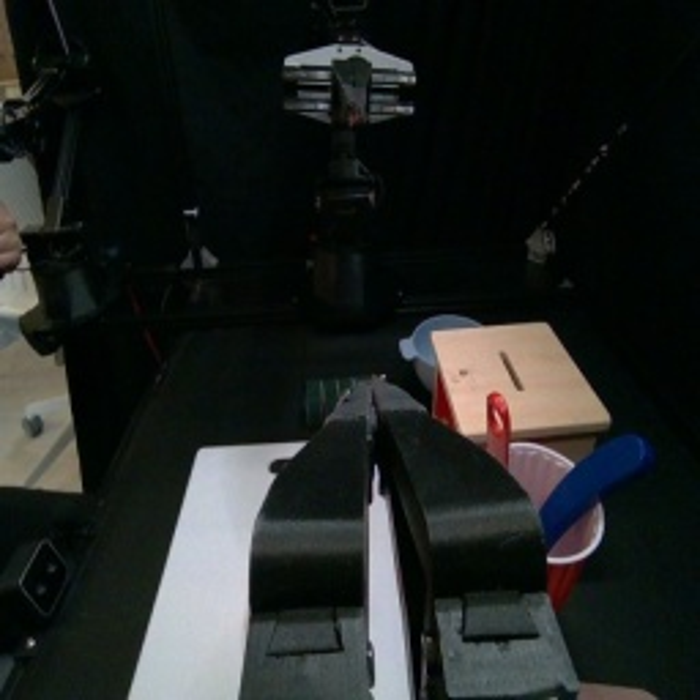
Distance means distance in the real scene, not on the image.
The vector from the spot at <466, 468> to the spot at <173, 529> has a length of 483 millimeters.
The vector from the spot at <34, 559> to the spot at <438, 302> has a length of 713 millimeters.
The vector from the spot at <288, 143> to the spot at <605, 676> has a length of 847 millimeters.
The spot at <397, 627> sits 401 millimeters from the camera.
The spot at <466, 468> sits 87 millimeters from the camera.
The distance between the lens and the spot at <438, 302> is 882 millimeters.
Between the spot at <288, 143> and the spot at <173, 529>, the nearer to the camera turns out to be the spot at <173, 529>.
